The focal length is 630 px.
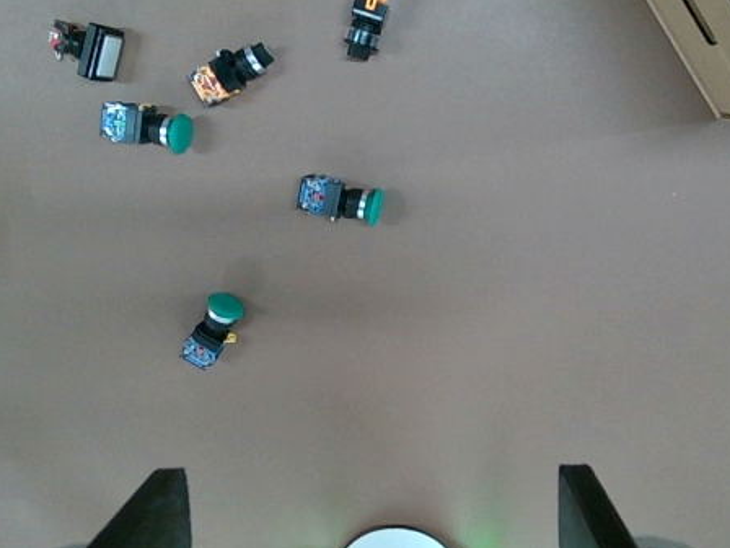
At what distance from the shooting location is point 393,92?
1.971ft

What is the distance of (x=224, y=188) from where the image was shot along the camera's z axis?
0.647m

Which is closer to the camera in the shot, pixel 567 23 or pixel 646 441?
pixel 567 23

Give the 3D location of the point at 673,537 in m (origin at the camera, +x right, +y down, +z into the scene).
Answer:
(0.357, 0.304, 0.710)

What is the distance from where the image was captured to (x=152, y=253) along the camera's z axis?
67.7cm

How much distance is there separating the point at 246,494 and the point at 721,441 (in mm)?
538

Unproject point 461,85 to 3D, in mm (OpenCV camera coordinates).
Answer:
(93, -180, 591)

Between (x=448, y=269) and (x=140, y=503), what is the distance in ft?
1.738

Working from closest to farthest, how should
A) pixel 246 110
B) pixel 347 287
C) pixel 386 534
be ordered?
pixel 246 110
pixel 347 287
pixel 386 534

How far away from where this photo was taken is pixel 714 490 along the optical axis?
2.253 feet

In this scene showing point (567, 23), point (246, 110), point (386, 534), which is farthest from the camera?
point (386, 534)

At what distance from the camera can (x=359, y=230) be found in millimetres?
645

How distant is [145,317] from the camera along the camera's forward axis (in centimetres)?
70.0

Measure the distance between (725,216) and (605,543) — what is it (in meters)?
0.588

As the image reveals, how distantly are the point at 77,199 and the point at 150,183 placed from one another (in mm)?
81

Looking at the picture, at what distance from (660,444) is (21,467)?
28.82 inches

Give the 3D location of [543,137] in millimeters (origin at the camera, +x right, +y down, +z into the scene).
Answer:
(174, -133, 597)

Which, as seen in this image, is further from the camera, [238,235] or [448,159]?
[238,235]

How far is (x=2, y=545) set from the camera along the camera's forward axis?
811 millimetres

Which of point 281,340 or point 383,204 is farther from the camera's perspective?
point 281,340

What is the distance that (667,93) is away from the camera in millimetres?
571

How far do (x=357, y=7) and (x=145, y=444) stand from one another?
0.531 meters

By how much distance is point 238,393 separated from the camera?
71.5cm
